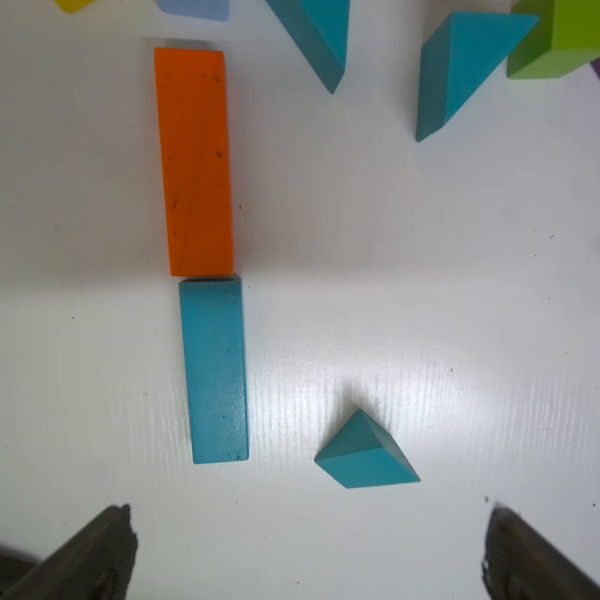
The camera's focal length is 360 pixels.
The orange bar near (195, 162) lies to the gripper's left.
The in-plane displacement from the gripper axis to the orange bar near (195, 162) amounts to 2 inches to the left and 3 inches up.
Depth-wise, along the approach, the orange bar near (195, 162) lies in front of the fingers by 4 inches.
